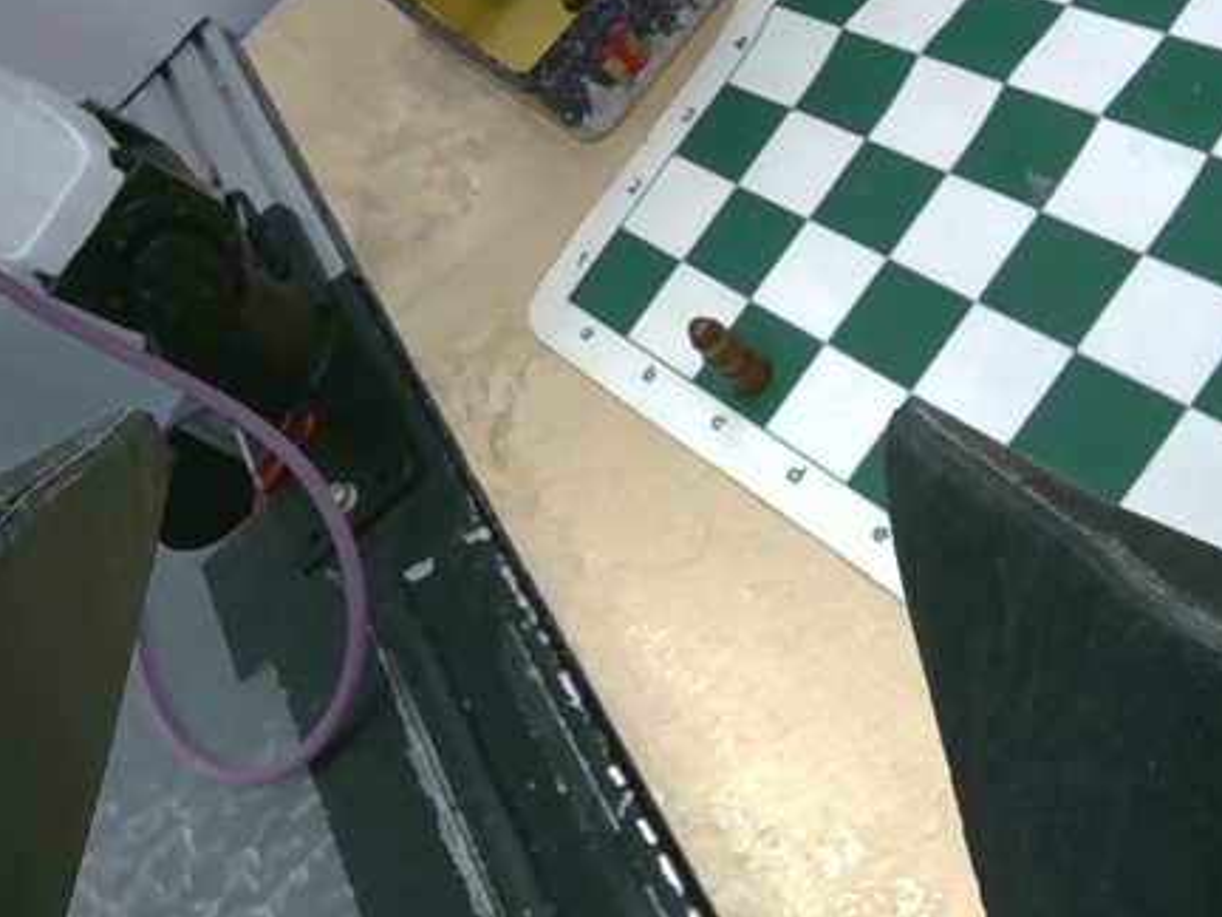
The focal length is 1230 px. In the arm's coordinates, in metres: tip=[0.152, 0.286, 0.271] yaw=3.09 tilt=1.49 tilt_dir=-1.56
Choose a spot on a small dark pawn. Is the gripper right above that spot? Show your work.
Small dark pawn: at (734, 358)
Where the gripper would land: (1066, 792)
Offset right in the image ~ -0.072 m
Offset up in the image ~ 0.145 m
Image right, in the arm's axes = (cos(yaw), sin(yaw)) = (cos(3.09), sin(3.09)) = (-0.999, 0.052)
Image up, in the arm's axes = (-sin(yaw), cos(yaw)) = (-0.052, -0.999)
Move = offset right * image right + offset up * image up = -0.072 * (-0.999, 0.052) + 0.145 * (-0.052, -0.999) = (0.064, -0.149) m
Target = tip + move = (0.152, 0.286) + (0.064, -0.149) = (0.216, 0.137) m
Length of the move = sqrt(0.064**2 + (-0.149)**2) = 0.162 m
Lined up (within 0.02 m)? 0.162 >= 0.02, so no
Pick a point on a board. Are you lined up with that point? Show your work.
Board: at (1141, 179)
Where the gripper would land: (1066, 792)
Offset right in the image ~ 0.065 m
Offset up in the image ~ 0.177 m
Image right, in the arm's axes = (cos(yaw), sin(yaw)) = (cos(3.09), sin(3.09)) = (-0.999, 0.052)
Image up, in the arm's axes = (-sin(yaw), cos(yaw)) = (-0.052, -0.999)
Move = offset right * image right + offset up * image up = 0.065 * (-0.999, 0.052) + 0.177 * (-0.052, -0.999) = (-0.074, -0.173) m
Target = tip + move = (0.152, 0.286) + (-0.074, -0.173) = (0.078, 0.113) m
Length of the move = sqrt((-0.074)**2 + (-0.173)**2) = 0.188 m
Lined up (within 0.02 m)? 0.188 >= 0.02, so no
